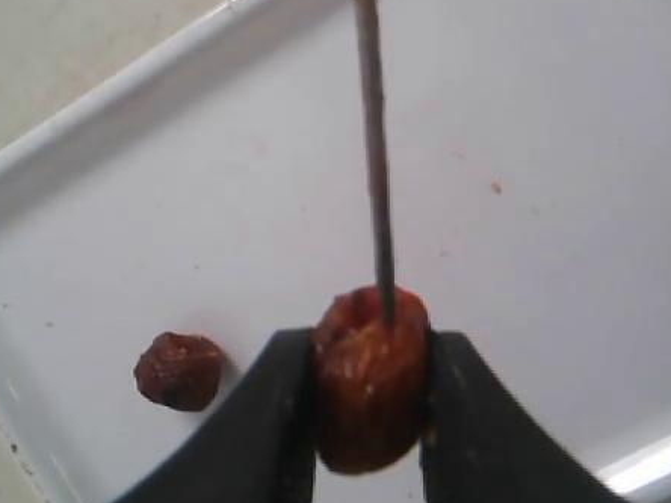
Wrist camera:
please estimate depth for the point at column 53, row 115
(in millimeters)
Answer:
Approximately 245 millimeters.
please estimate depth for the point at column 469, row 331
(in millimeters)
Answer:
Approximately 232 millimeters.
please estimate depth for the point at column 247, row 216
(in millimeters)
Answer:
Approximately 239 millimeters.
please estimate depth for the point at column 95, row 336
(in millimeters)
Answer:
Approximately 258 millimeters.
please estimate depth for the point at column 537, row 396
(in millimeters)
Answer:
Approximately 232 millimeters.
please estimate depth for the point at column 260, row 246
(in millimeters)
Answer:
Approximately 240 millimeters.
